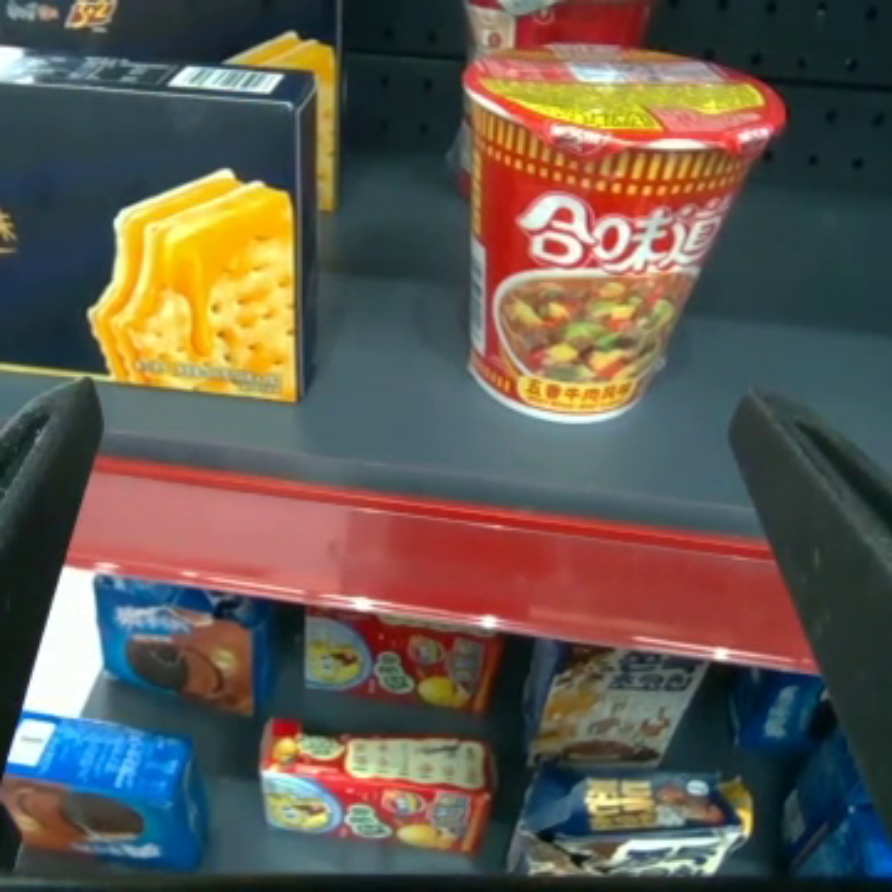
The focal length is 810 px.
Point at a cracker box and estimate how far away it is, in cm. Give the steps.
Position in the image: (68, 194)
Opposite edges: (33, 369), (58, 55)
Size in the image = sqrt((58 - 33)^2 + (369 - 55)^2) = 315 px
Physical size: about 13.0 cm
Distance = focal length * physical size / size in the image = 810 * 13.0 / 315 = 33.4 cm
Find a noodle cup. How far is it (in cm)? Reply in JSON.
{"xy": [625, 135], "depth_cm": 24.9}
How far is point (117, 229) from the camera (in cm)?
31.4
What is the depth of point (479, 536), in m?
0.308
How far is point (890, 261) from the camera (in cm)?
44.6
